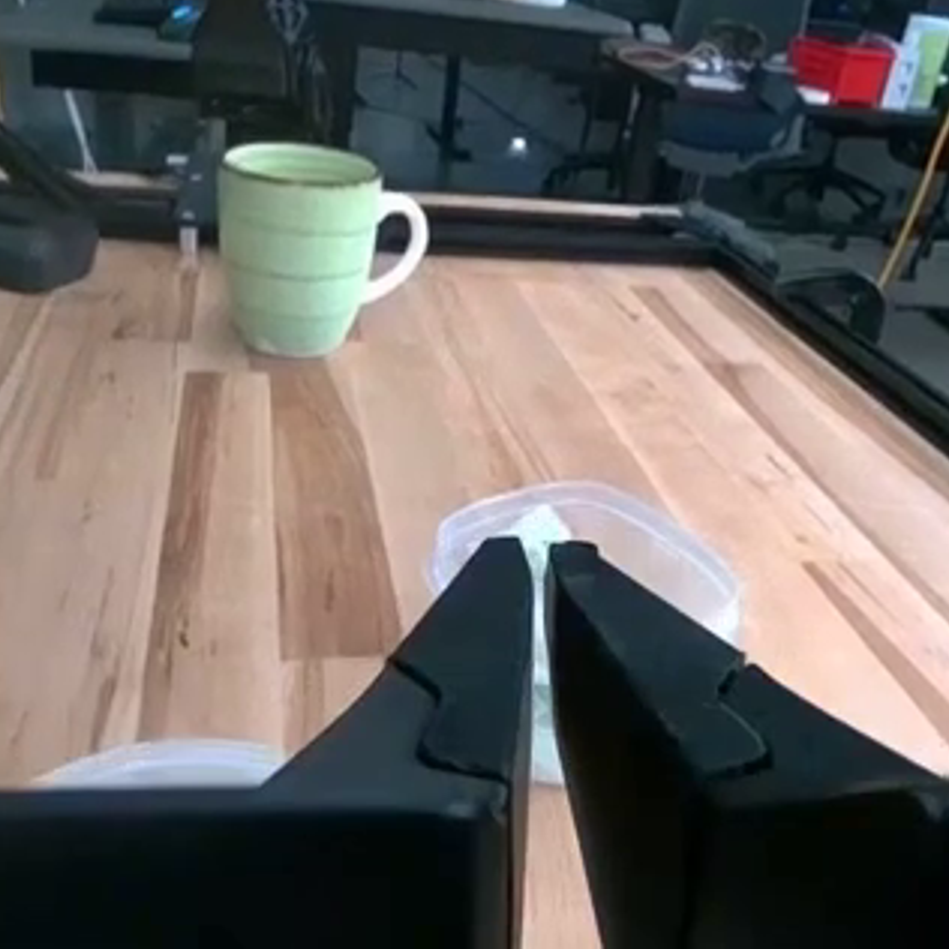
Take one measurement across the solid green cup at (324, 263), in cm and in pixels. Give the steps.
True size ≈ 12.1 cm
Edges: (324, 148), (324, 352)
Apparent size = 352 − 148 = 204 px
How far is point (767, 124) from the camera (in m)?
2.673
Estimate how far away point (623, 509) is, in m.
0.336
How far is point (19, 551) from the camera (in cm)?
36.4
